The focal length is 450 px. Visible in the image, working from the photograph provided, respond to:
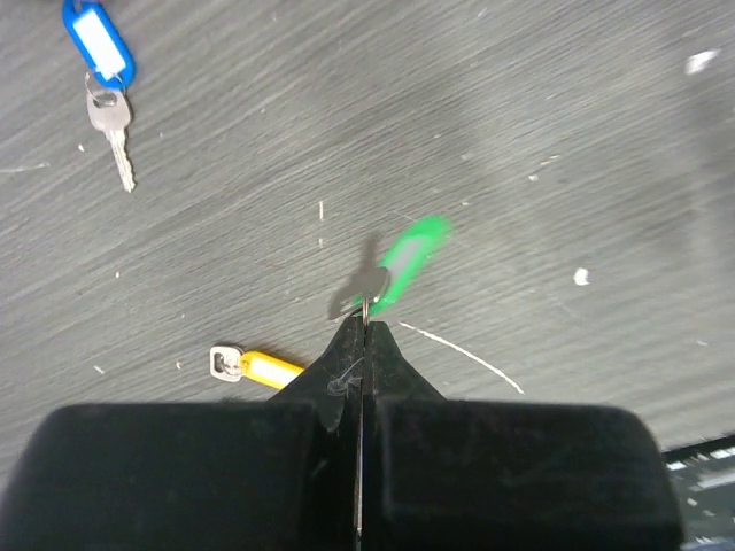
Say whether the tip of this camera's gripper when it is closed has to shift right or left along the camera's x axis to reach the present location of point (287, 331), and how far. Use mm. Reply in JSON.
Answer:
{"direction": "left", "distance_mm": 44}

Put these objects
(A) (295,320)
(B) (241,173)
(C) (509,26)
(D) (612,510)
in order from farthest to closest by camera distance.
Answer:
(A) (295,320) > (B) (241,173) > (C) (509,26) > (D) (612,510)

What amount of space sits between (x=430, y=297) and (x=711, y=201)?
140 millimetres

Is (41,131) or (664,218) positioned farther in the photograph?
(41,131)

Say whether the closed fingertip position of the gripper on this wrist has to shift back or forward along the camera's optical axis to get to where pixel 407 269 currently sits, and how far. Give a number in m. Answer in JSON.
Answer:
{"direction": "forward", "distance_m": 0.089}

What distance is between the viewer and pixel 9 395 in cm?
30.4

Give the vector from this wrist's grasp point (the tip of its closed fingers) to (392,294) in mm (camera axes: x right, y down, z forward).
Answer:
(15, -8, 95)

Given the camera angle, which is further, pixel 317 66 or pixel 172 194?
pixel 172 194

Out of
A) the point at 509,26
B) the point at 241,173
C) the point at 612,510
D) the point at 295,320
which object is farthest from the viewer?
the point at 295,320

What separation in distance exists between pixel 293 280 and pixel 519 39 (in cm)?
16.2

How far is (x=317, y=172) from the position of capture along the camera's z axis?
9.07 inches

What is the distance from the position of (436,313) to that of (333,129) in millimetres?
110

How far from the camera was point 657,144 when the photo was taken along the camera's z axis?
0.673 ft

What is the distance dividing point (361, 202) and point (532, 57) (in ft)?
0.339

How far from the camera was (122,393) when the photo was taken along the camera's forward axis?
289mm

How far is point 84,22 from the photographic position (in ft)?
0.719

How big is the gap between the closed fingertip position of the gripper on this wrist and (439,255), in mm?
98

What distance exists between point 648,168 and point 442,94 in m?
0.102

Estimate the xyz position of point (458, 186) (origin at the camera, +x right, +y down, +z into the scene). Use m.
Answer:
(0.045, -0.045, 0.223)

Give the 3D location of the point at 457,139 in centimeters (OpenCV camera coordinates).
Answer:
(4.3, -6.7, 21.6)

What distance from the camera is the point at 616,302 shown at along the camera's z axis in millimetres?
229

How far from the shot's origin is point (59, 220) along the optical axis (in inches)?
10.19

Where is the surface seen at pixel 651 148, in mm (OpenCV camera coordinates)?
(131, -60, 206)

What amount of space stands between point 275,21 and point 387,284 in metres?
0.140

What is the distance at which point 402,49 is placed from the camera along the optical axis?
208 mm

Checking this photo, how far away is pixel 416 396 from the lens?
0.083 m
